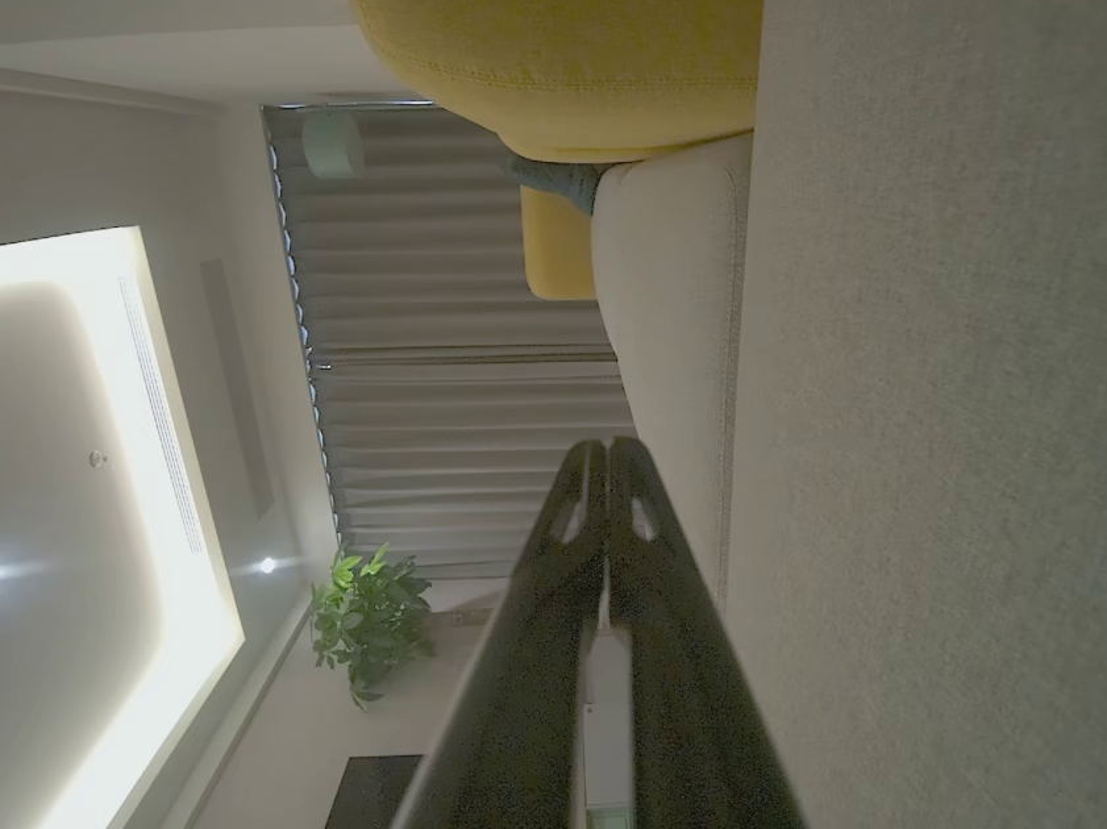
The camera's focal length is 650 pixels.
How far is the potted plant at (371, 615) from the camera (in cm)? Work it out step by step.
True size ≈ 73.6 cm
Opposite edges: (315, 660), (420, 577)
Apparent size = sqrt((420 - 315)^2 + (660 - 577)^2) = 134 px
Distance = focal length * true size / apparent size = 650 * 73.6 / 134 = 357.0 cm
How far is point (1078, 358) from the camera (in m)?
0.143
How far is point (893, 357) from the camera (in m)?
0.216
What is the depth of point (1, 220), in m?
2.144
